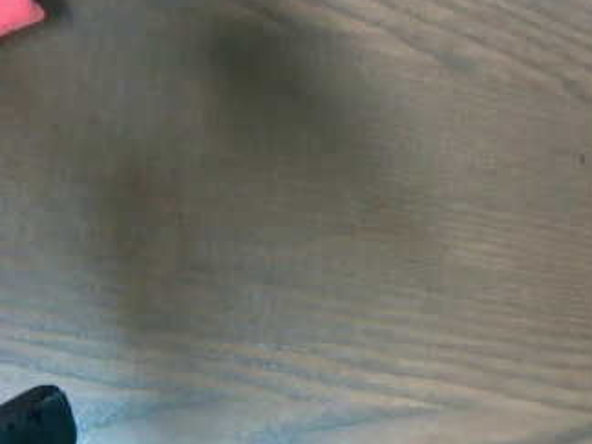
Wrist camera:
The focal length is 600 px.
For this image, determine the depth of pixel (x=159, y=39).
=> 11.4 in.
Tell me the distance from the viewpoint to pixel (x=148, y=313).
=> 10.5 in.
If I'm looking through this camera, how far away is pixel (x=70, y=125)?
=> 10.8 in.
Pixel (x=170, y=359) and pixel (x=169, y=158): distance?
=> 3.6 in.
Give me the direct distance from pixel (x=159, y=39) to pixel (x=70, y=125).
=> 2.3 in.
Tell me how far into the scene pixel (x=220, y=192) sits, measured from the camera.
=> 11.1 in.
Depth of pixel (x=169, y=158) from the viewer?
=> 11.1 in.
